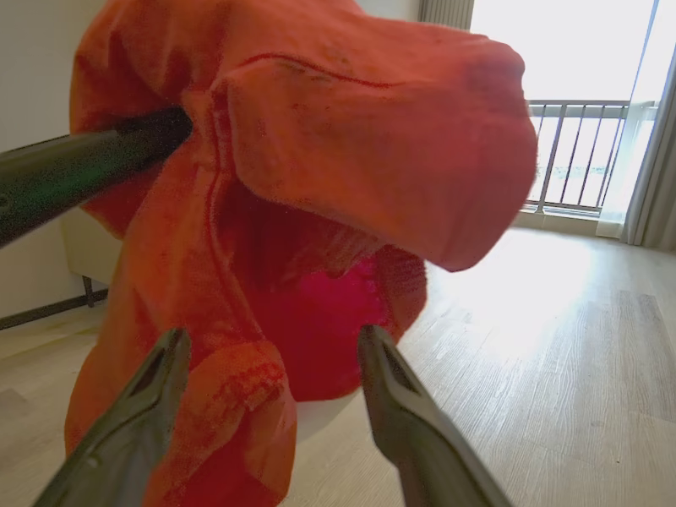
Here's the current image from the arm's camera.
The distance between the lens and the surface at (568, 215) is 3.354 metres.
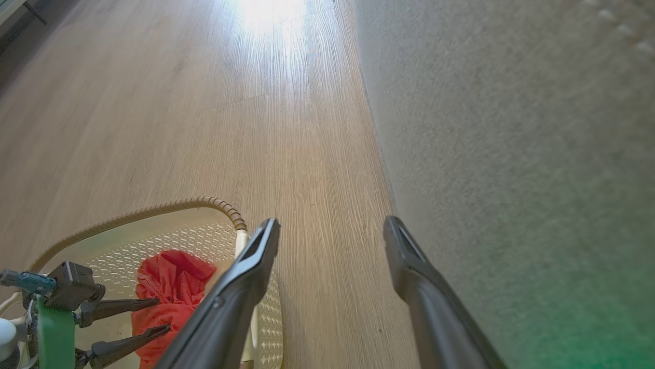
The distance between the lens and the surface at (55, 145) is 0.692 metres.
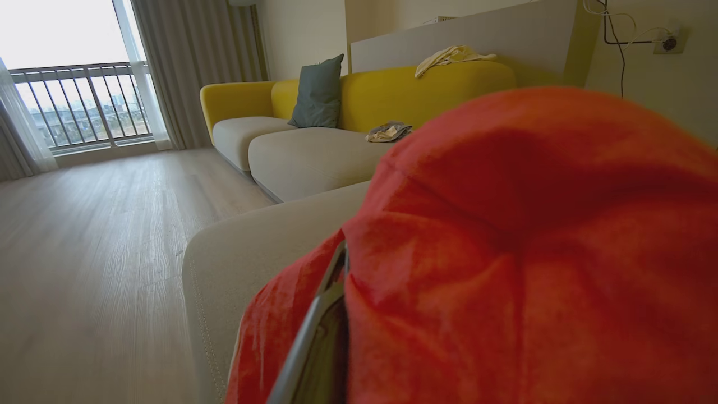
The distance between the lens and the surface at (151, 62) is 2.804 metres.
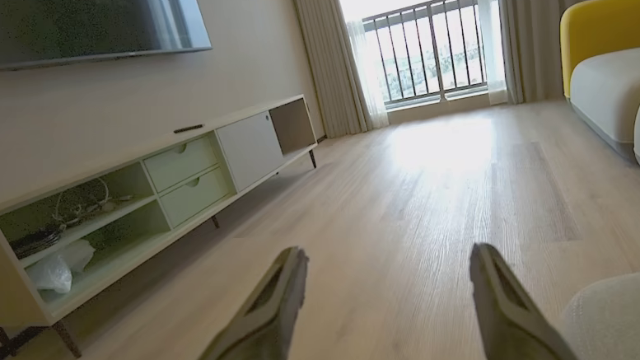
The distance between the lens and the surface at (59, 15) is 1.687 metres.
